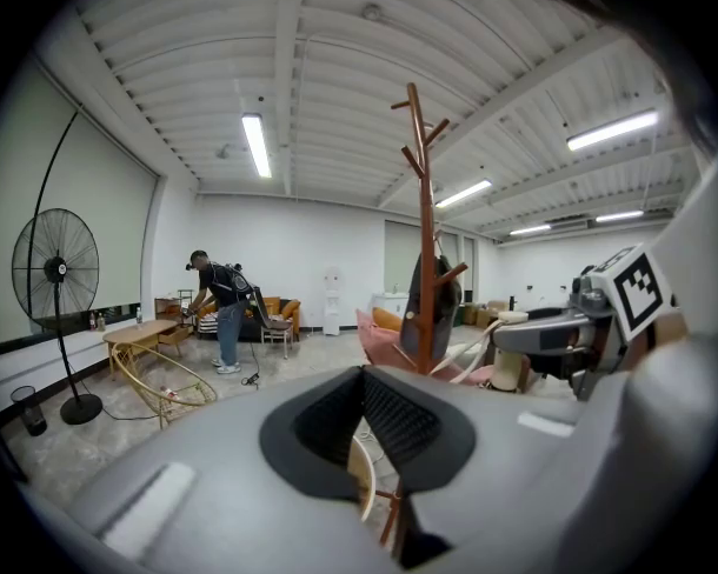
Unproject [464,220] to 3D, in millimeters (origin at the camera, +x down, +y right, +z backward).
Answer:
(-1698, 2724, -4025)

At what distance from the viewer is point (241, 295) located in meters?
1.560

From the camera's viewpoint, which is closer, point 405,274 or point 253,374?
point 253,374

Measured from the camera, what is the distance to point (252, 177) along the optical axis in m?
2.539

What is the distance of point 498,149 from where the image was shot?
1.617 m

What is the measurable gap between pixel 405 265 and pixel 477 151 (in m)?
2.585

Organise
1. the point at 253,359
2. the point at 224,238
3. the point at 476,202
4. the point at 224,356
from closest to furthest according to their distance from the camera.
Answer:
the point at 224,356, the point at 253,359, the point at 224,238, the point at 476,202

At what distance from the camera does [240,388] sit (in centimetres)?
130.0

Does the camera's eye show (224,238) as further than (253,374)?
Yes

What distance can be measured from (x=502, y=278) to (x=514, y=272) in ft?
1.540

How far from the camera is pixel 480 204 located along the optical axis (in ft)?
9.878

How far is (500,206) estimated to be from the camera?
3.028 m

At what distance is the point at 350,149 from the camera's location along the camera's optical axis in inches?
80.75

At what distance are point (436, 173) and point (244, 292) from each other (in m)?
3.127

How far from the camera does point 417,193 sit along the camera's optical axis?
124.30 inches

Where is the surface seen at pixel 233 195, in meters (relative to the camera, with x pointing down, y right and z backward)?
(-1.746, -2.407, -2.728)

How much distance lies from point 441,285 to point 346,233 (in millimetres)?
3266

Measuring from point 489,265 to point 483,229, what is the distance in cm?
100.9

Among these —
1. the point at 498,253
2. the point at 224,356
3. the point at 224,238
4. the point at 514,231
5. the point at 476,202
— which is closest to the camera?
the point at 224,356

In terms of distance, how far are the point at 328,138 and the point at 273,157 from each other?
931 millimetres

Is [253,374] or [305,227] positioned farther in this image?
[305,227]

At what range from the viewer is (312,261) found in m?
3.271

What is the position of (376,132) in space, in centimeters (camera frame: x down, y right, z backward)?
(-186.3, 21.6, -170.8)
